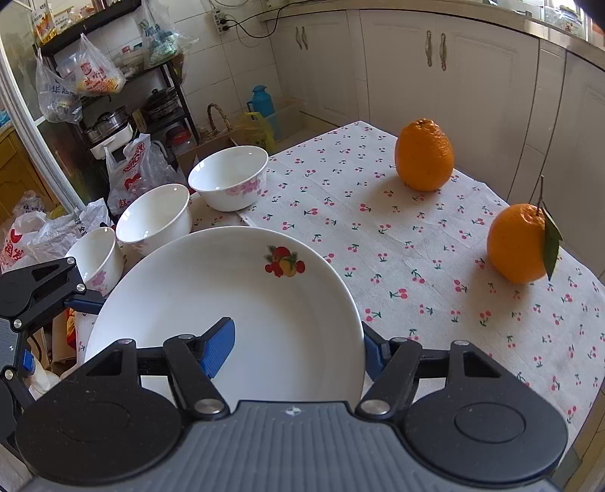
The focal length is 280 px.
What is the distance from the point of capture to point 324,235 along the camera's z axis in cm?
32.0

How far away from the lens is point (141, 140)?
100.2 cm

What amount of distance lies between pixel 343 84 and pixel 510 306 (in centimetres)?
135.7

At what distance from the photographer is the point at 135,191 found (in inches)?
44.77

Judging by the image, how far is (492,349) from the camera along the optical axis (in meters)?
0.199

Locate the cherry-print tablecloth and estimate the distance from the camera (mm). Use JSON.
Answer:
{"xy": [397, 227], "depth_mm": 308}

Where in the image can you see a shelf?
(114, 95)

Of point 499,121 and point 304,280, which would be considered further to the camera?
point 499,121

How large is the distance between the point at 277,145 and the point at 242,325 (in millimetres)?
1669

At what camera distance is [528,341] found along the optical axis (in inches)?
7.52

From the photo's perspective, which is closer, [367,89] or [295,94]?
[367,89]

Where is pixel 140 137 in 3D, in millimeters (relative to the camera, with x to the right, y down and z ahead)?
(-656, -528, 1005)

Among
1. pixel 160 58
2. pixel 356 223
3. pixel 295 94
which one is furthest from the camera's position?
pixel 295 94

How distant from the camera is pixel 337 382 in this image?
4.76 inches

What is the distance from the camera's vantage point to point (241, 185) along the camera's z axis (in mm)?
324

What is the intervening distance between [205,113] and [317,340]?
1828 mm

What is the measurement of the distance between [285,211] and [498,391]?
1.065 ft

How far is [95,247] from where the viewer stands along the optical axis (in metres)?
0.345

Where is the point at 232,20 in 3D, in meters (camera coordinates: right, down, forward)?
(-0.357, -1.426, 1.198)
